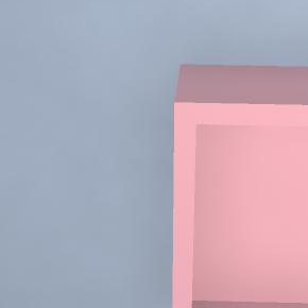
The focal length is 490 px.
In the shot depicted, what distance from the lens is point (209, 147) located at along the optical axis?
0.259 m

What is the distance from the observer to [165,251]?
28.6 centimetres

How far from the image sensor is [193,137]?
17.7 cm

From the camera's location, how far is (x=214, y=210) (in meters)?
0.272

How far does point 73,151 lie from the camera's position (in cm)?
26.9

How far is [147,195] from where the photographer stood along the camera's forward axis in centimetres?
27.5
